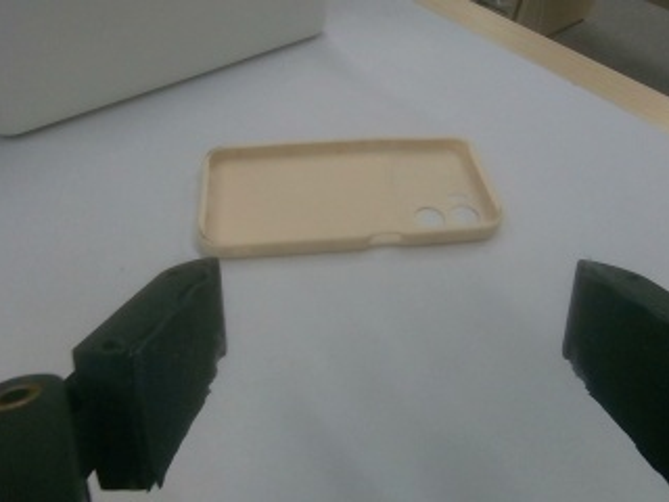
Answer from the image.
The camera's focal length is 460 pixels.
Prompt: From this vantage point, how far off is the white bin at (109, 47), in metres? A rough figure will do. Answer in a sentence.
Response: The white bin at (109, 47) is at a depth of 0.28 m.

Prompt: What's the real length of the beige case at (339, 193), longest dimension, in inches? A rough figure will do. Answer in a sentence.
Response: The object referred to as the beige case at (339, 193) is roughly 7 in long.

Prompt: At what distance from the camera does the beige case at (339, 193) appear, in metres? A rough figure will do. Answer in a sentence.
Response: The beige case at (339, 193) appears at a camera distance of 0.27 m.

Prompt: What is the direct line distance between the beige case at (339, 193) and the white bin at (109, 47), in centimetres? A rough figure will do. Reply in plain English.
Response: Straight-line distance, the beige case at (339, 193) to the white bin at (109, 47): 17 cm.

